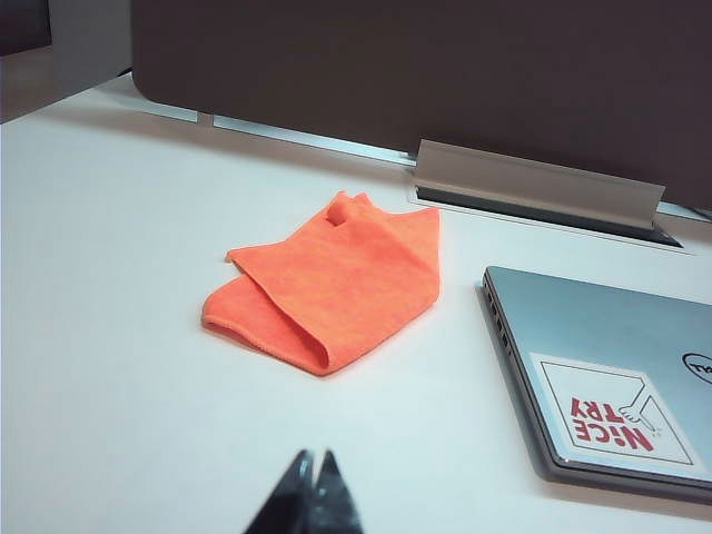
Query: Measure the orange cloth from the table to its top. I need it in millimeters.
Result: I'd say 25 millimeters.
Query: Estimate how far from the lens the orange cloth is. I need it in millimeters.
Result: Approximately 401 millimeters.
